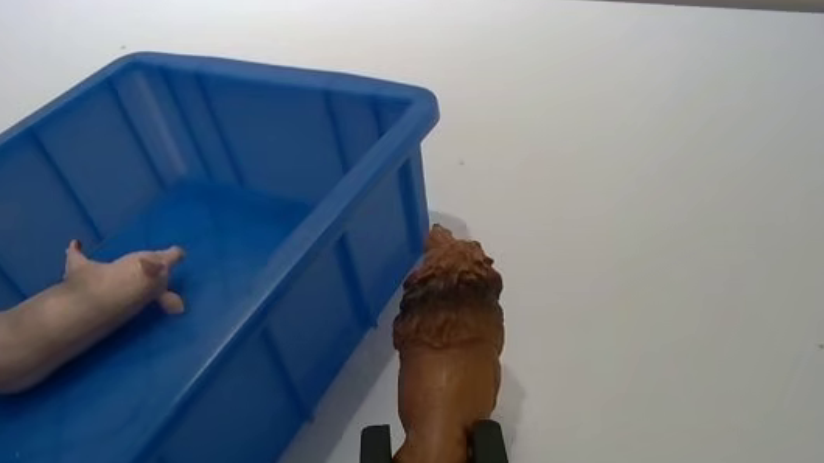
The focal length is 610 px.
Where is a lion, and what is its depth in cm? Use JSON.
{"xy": [445, 365], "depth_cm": 17.1}
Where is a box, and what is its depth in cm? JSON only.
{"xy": [339, 269], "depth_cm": 21.9}
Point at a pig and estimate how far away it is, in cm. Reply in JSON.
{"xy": [61, 333], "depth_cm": 24.9}
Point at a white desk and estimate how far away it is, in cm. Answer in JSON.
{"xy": [698, 148], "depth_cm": 31.9}
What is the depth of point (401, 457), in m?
0.163
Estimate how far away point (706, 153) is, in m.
0.315
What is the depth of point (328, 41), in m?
0.462
